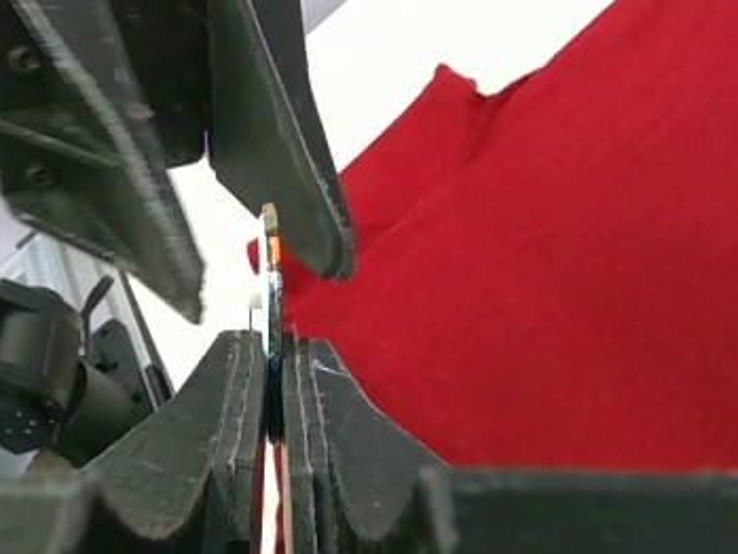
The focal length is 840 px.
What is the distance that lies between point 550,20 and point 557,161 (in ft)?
0.442

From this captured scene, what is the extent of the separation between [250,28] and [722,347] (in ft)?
1.079

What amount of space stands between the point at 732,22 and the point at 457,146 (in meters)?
0.183

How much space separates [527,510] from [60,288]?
0.737 meters

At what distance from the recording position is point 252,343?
0.450 feet

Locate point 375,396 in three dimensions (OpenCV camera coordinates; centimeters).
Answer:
(0.3, 7.0, 50.3)

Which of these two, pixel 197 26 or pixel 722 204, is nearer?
pixel 197 26

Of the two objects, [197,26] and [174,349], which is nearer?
[197,26]

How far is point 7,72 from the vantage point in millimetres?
184

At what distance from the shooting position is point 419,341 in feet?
1.674

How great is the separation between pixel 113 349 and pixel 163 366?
5.2cm

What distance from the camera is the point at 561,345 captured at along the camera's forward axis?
0.468 metres

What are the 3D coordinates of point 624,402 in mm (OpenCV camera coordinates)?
(126, 62, 435)

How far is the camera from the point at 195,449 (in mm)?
91

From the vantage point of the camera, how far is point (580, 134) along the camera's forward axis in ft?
1.757

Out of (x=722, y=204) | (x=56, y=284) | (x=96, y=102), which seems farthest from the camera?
(x=56, y=284)

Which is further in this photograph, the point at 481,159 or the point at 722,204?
the point at 481,159

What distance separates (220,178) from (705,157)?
0.356 m

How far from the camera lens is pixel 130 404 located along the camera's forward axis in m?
0.573

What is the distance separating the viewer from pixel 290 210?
182 mm

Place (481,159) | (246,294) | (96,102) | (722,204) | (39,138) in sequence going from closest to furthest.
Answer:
(96,102), (39,138), (722,204), (481,159), (246,294)

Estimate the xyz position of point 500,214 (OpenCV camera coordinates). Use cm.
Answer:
(8.1, -4.0, 53.2)

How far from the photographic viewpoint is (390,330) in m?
0.524
